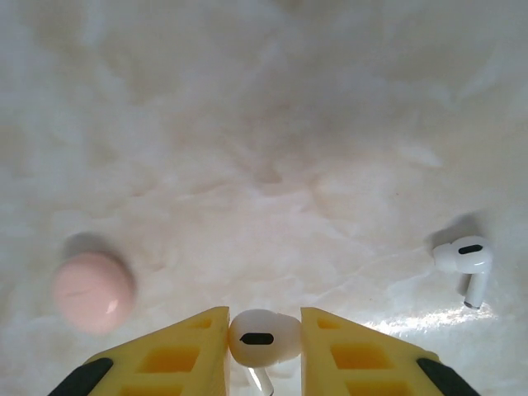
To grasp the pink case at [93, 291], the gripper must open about 0.047 meters.
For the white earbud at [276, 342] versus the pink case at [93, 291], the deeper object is the pink case.
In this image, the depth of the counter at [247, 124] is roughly 0.156 meters.
